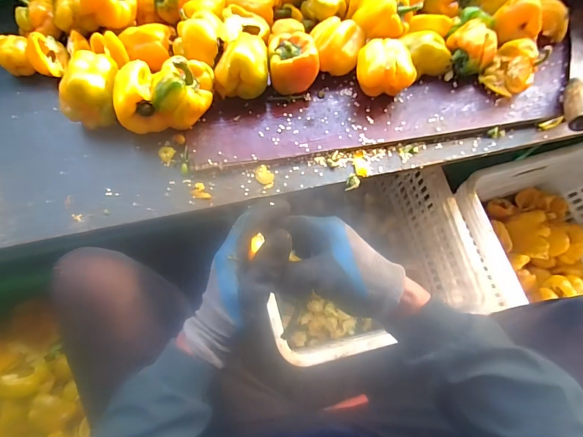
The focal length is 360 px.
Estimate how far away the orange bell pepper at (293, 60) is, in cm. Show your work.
Edges: (293, 32), (293, 96)
Physical span ≈ 9.9 cm
Apparent span = 96 - 32 = 64 px
Distance from the camera = focal length * physical span / apparent span = 360 * 9.9 / 64 = 55.7 cm
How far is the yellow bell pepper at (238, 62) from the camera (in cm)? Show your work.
Edges: (243, 31), (243, 99)
Physical span ≈ 10.5 cm
Apparent span = 99 - 31 = 68 px
Distance from the camera = focal length * physical span / apparent span = 360 * 10.5 / 68 = 55.6 cm
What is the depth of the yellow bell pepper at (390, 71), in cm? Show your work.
Edges: (355, 70), (416, 71)
Physical span ≈ 9.5 cm
Apparent span = sqrt((416 - 355)^2 + (71 - 70)^2) = 61 px
Distance from the camera = focal length * physical span / apparent span = 360 * 9.5 / 61 = 56.1 cm
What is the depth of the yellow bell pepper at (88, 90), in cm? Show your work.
Edges: (89, 50), (89, 129)
Physical span ≈ 12.2 cm
Apparent span = 129 - 50 = 79 px
Distance from the camera = focal length * physical span / apparent span = 360 * 12.2 / 79 = 55.6 cm
